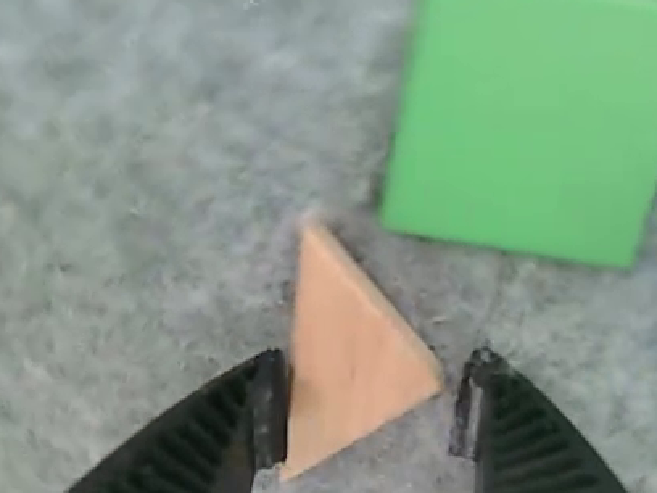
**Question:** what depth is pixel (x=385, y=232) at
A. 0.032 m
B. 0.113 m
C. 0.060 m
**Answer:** B

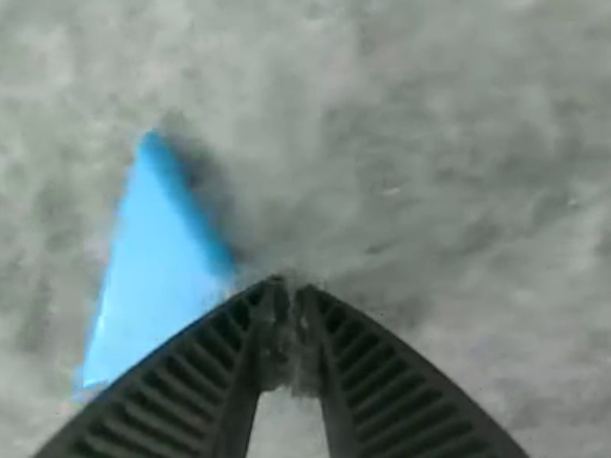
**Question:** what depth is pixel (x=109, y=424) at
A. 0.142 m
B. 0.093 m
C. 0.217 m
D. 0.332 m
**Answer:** B

